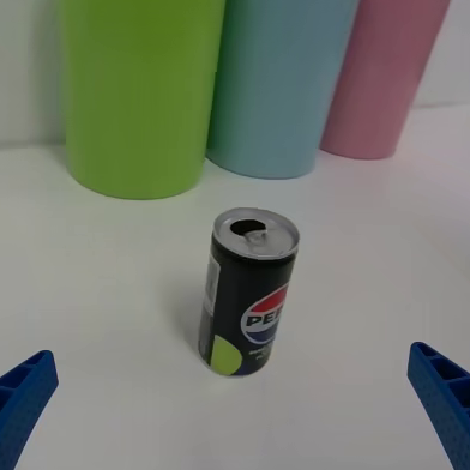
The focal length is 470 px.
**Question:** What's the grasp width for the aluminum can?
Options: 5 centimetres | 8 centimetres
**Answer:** 5 centimetres

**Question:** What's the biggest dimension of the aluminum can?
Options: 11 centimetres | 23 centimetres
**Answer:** 11 centimetres

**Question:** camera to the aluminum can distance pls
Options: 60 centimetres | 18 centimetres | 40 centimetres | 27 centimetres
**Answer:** 27 centimetres

